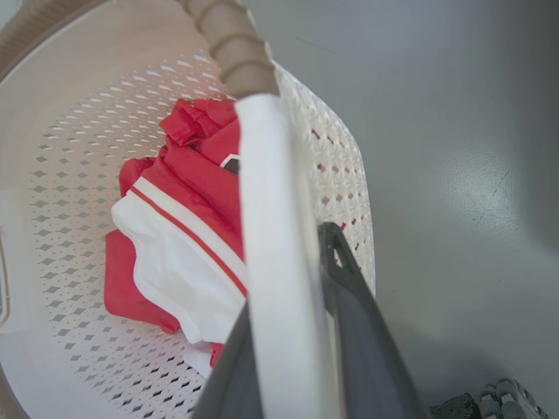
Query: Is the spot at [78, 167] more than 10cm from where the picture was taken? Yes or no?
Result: Yes
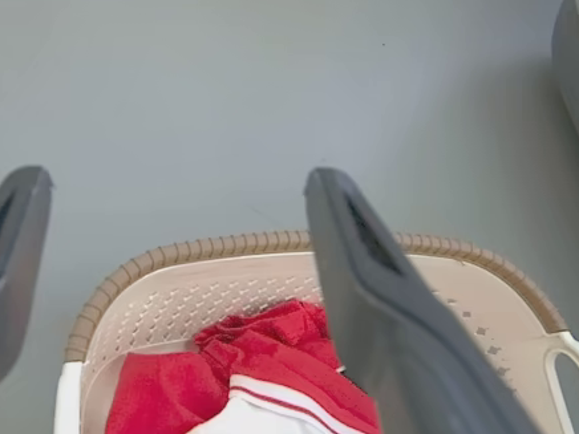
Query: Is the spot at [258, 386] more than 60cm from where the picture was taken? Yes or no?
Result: No
